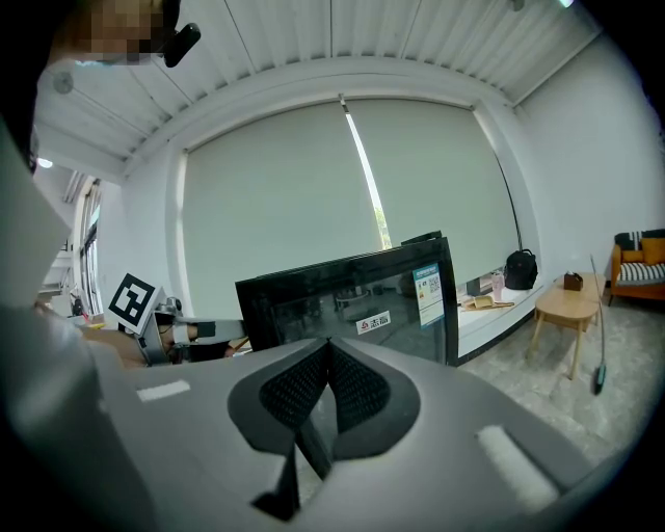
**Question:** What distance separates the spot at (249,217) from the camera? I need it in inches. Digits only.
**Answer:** 47.4

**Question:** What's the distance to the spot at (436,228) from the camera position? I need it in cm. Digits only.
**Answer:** 118.1

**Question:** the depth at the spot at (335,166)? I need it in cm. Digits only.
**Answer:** 118.9

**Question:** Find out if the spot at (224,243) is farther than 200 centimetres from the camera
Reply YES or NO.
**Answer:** NO

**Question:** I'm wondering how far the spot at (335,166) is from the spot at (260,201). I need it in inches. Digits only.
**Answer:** 26.9

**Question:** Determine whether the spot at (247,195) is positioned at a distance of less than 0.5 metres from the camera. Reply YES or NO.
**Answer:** NO

